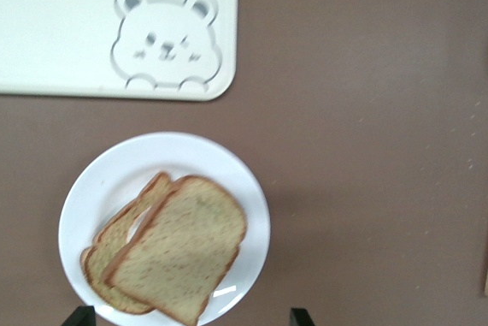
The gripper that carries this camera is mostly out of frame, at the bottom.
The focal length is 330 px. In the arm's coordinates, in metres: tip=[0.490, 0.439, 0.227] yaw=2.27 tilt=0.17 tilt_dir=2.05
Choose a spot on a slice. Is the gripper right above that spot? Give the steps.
Slice: pixel (184, 247)
Going straight down, the gripper lands at: (177, 230)
Gap right in the image ≈ 0.007 m
Gap up in the image ≈ -0.019 m
Image right, in the arm's axes = (cos(yaw), sin(yaw)) = (cos(2.27), sin(2.27)) = (-0.644, 0.765)
Image up, in the arm's axes = (-sin(yaw), cos(yaw)) = (-0.765, -0.644)
Move = gap right × image right + gap up × image up = 0.007 × (-0.644, 0.765) + (-0.019) × (-0.765, -0.644) = (0.010, 0.018) m
Goal = tip + move = (0.490, 0.439) + (0.010, 0.018) = (0.500, 0.457) m
Distance to move = √(0.010² + 0.018²) = 0.021 m
Lined up (within 0.02 m)? 0.021 ≥ 0.02, so no
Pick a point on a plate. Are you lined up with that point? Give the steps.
Plate: pixel (114, 179)
Going straight down, the gripper lands at: (177, 230)
Gap right in the image ≈ -0.063 m
Gap up in the image ≈ 0.050 m
Image right, in the arm's axes = (cos(yaw), sin(yaw)) = (cos(2.27), sin(2.27)) = (-0.644, 0.765)
Image up, in the arm's axes = (-sin(yaw), cos(yaw)) = (-0.765, -0.644)
Move = gap right × image right + gap up × image up = -0.063 × (-0.644, 0.765) + 0.050 × (-0.765, -0.644) = (0.002, -0.080) m
Goal = tip + move = (0.490, 0.439) + (0.002, -0.080) = (0.492, 0.359) m
Distance to move = √(0.002² + (-0.080)²) = 0.080 m
Lined up (within 0.02 m)? 0.080 ≥ 0.02, so no
